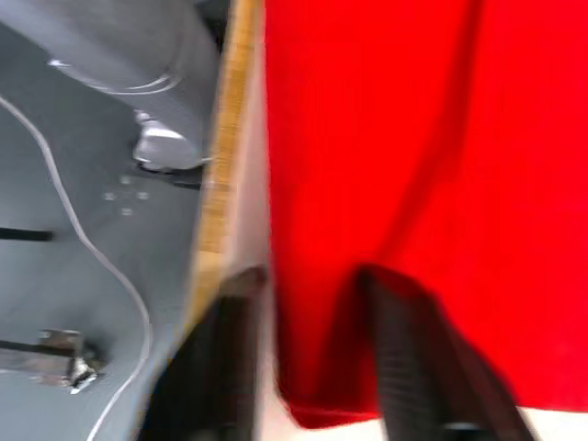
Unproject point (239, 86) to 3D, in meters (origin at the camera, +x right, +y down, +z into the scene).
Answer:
(-0.012, -0.030, 0.097)

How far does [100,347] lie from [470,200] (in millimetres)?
844

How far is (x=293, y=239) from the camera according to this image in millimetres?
95

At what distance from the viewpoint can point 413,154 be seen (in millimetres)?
102

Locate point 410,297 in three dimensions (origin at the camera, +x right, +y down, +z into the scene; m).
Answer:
(0.021, 0.014, 0.077)

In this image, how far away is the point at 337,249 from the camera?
95 mm

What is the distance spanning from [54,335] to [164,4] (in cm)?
69.5

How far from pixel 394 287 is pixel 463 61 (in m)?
0.064

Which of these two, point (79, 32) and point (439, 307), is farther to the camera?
point (79, 32)

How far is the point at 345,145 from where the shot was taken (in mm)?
98

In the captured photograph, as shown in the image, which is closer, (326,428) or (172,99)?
(326,428)

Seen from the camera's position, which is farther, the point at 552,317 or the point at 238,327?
the point at 552,317

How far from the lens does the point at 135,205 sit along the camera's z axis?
2.717 feet

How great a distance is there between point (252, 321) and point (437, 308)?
0.107 ft

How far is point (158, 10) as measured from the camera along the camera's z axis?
28.0 centimetres

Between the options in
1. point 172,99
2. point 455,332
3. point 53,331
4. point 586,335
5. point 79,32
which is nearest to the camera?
point 455,332

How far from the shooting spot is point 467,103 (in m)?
0.106

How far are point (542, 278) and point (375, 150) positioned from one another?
0.162 ft

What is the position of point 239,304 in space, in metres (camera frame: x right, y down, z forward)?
(-0.010, 0.015, 0.078)

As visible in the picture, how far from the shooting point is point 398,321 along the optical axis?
0.075m

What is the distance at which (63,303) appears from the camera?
0.803 meters

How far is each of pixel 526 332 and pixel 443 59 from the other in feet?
0.224

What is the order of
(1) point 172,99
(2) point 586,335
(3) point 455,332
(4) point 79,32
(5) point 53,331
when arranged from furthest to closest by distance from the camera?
(5) point 53,331 > (1) point 172,99 > (4) point 79,32 > (2) point 586,335 > (3) point 455,332
